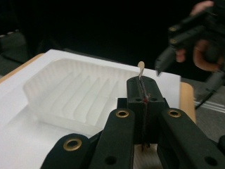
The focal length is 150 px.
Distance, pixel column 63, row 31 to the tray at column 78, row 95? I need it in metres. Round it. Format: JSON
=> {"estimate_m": 1.31}
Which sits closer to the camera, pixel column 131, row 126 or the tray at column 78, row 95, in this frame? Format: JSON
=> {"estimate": "pixel column 131, row 126"}
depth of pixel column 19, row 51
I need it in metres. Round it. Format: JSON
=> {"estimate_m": 1.96}
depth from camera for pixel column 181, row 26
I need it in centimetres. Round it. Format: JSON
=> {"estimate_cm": 20}
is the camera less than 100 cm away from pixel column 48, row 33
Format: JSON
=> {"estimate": false}
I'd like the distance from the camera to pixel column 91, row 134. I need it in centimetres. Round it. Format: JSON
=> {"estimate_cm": 32}
